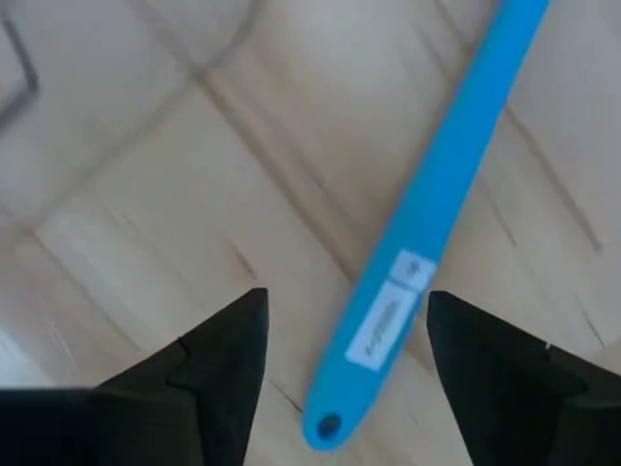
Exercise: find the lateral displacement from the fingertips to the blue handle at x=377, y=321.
1.1 cm right

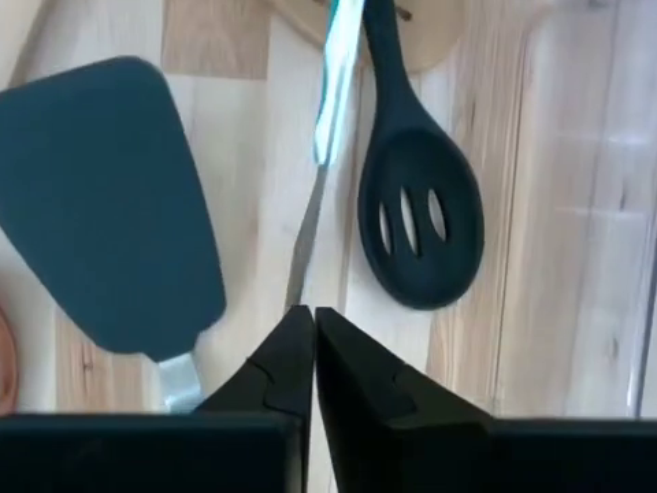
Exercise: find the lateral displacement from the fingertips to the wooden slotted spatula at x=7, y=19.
12.0 cm left

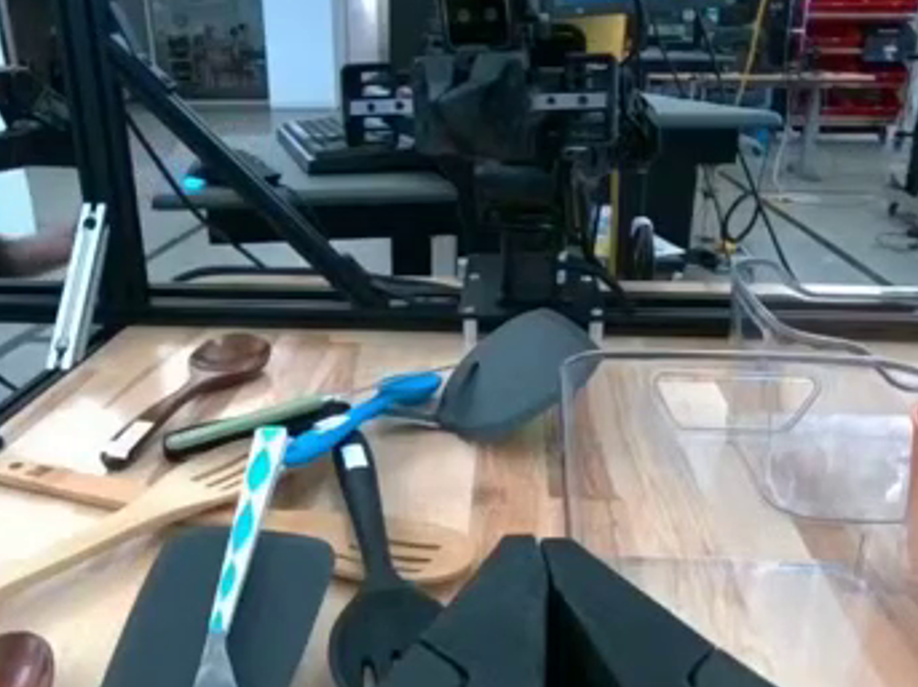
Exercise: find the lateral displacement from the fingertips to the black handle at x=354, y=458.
7.0 cm left

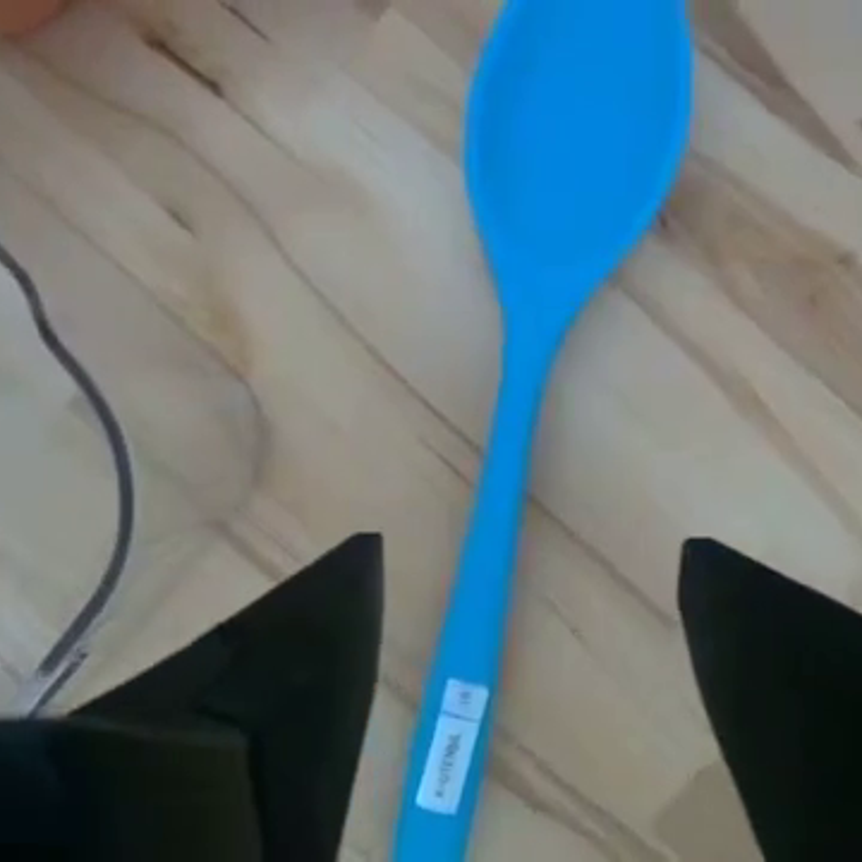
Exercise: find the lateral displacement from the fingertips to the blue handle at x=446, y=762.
1.5 cm left

